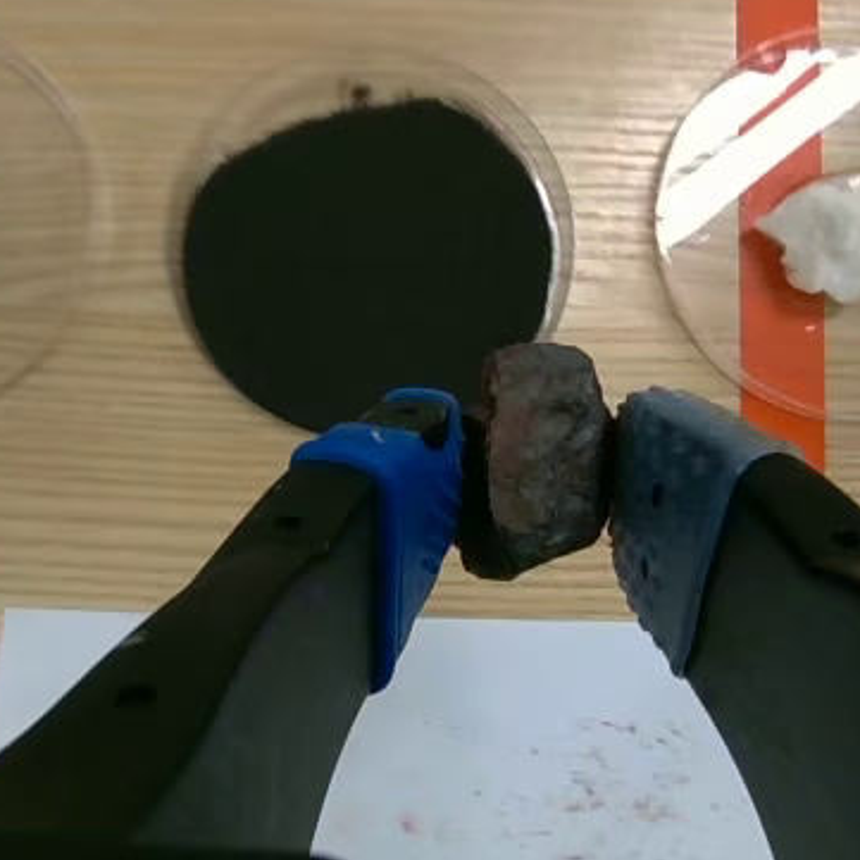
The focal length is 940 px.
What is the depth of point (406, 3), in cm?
21.7
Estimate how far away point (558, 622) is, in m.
0.205
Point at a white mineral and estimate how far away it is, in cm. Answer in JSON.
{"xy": [839, 229], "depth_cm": 20.4}
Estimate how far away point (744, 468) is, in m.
0.110
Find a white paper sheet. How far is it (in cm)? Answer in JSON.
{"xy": [568, 782], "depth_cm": 20.1}
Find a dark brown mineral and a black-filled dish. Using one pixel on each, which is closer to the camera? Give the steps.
Dark brown mineral: pixel (539, 458), depth ~ 12.8 cm
Black-filled dish: pixel (365, 260), depth ~ 20.6 cm
Depths: 12.8 < 20.6
Closer to the camera: dark brown mineral
